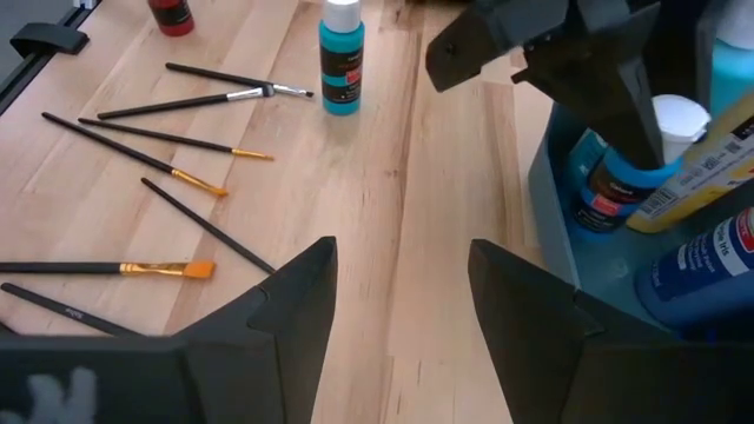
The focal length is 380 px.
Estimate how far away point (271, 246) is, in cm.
26.7
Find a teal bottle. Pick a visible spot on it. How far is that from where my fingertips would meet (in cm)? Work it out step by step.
Where the fingertips would meet: at (411, 278), depth ≈ 10.9 cm
Teal bottle: at (341, 65), depth ≈ 28.9 cm
Ahead = object depth − fingertip depth = 28.9 − 10.9 = 18.0 cm
Right of the fingertips ≈ -3.6 cm
Down from the fingertips ≈ -13.1 cm
Distance = √(ahead² + right² + down²) = √(18.0² + (-3.6)² + (-13.1)²) = 22.6 cm
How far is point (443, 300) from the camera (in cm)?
25.6
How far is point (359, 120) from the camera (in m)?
0.333
